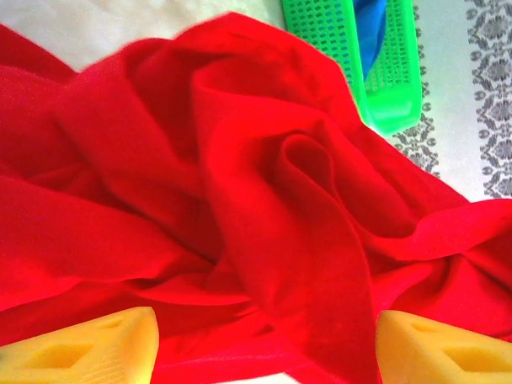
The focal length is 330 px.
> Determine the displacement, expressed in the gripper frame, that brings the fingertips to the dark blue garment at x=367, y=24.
Approximately 12.2 cm to the right, 9.3 cm up and 38.6 cm forward.
